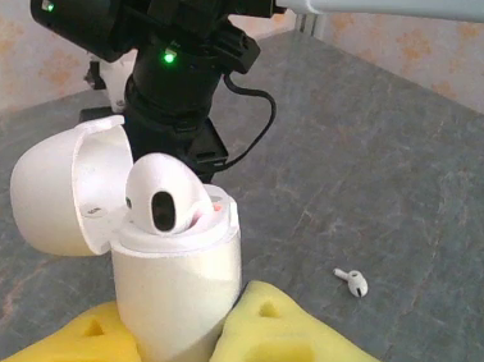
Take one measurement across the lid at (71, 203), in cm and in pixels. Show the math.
Actual size ~ 2.0 cm
Edge pixels: (71, 129), (71, 255)
Size in pixels = 255 - 129 = 126 px
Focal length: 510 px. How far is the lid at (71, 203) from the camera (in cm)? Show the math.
Distance = focal length * actual size / size in pixels = 510 * 2.0 / 126 = 8.1 cm
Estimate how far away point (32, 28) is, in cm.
62.4
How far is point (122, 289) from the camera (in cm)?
7.7
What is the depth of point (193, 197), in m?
0.081
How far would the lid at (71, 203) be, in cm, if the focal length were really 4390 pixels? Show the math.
Distance = focal length * actual size / size in pixels = 4390 * 2.0 / 126 = 69.7 cm
